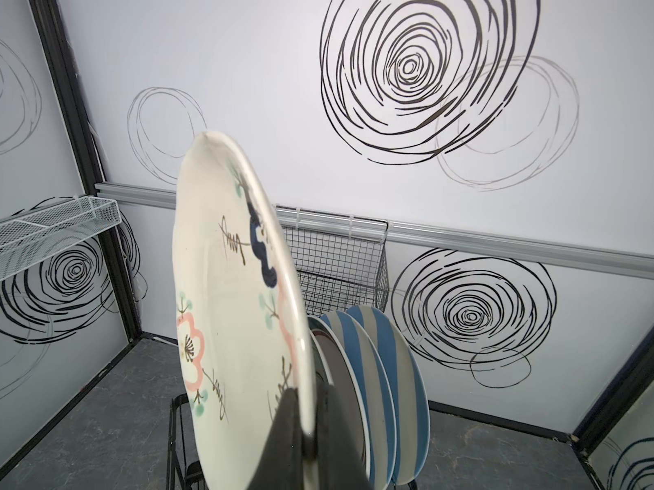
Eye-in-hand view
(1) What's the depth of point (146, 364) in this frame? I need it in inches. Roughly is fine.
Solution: roughly 27 inches
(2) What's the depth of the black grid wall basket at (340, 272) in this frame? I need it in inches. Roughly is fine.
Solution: roughly 24 inches
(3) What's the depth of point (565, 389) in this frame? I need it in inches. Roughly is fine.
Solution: roughly 26 inches
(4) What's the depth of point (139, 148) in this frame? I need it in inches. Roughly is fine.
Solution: roughly 23 inches
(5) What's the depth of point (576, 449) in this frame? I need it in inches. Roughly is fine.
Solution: roughly 26 inches
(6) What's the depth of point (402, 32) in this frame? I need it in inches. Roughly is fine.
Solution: roughly 17 inches
